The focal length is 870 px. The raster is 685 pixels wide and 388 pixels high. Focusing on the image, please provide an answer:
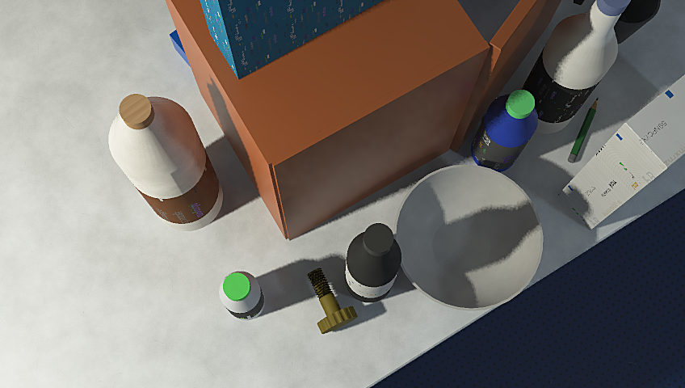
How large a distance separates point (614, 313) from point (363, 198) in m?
1.04

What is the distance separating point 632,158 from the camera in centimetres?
89.3

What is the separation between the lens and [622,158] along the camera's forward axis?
0.91 meters

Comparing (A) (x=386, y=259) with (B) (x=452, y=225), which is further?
(B) (x=452, y=225)

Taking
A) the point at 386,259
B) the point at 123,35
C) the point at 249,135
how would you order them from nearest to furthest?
the point at 249,135
the point at 386,259
the point at 123,35

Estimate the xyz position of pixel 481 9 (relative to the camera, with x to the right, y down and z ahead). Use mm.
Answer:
(190, -252, 1184)

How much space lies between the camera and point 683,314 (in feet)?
6.33

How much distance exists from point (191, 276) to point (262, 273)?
0.09 meters

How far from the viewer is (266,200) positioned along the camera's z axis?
105.2 centimetres

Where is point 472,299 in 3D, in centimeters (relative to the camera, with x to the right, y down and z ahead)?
(15.7, 12.7, 104.7)

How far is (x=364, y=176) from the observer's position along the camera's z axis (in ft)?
3.31

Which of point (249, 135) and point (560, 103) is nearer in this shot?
point (249, 135)

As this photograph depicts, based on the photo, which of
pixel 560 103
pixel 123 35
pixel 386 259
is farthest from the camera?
pixel 123 35

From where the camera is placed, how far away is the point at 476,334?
6.279ft

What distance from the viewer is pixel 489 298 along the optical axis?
3.417 ft

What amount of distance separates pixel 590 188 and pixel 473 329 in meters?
0.95

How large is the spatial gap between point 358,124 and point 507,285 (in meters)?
0.34

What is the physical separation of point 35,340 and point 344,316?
1.245 ft

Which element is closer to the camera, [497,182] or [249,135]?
[249,135]

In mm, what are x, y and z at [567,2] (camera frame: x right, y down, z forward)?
(308, -261, 1188)

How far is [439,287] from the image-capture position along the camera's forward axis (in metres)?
1.06

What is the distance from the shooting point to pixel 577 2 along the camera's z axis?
101.6 cm

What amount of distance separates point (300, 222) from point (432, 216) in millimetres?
172
